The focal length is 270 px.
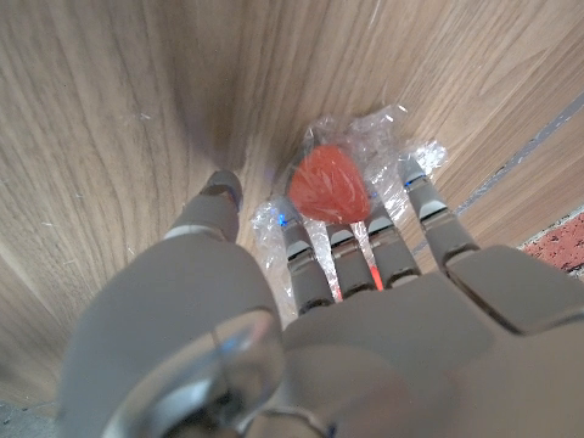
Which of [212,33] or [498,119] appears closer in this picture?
[212,33]

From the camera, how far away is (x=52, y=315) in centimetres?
24.5

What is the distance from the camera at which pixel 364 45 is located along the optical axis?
0.402 ft

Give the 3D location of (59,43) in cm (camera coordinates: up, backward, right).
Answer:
(5.5, -10.5, -7.8)

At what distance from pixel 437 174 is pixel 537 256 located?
14.15 inches

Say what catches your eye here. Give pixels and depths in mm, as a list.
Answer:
- wrapped red ball (330, 184): 132 mm

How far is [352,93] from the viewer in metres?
0.140

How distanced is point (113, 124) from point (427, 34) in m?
0.148

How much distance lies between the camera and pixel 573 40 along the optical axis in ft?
0.461

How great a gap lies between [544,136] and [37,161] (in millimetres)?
333

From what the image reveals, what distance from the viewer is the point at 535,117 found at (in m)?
0.184

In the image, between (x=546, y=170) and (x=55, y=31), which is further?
(x=546, y=170)

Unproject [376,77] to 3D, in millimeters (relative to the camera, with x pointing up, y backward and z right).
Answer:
(67, -136, 44)

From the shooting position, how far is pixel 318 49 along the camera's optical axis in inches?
4.74

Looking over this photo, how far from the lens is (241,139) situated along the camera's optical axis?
14.9 centimetres

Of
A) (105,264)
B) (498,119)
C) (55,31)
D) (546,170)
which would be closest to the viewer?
(55,31)

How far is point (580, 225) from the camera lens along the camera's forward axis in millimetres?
354

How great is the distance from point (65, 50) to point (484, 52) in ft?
0.612
